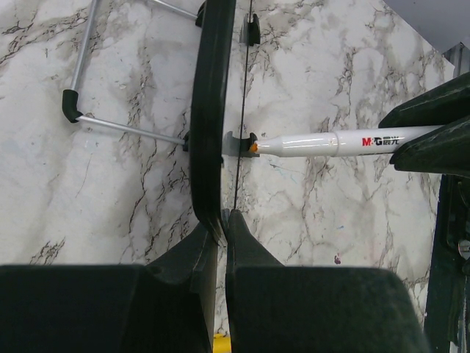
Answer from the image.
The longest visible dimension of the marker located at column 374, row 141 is 6.1 cm.
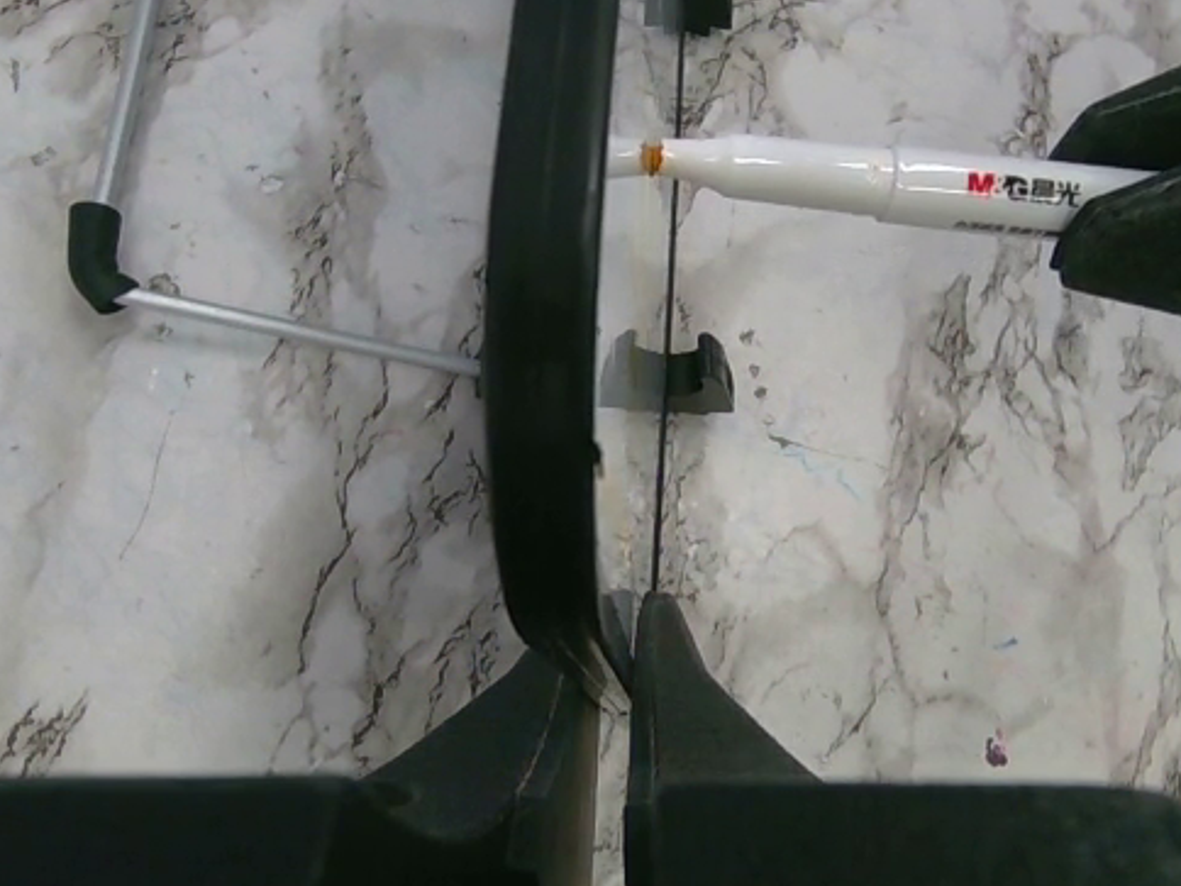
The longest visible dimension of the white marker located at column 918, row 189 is 5.6 cm.
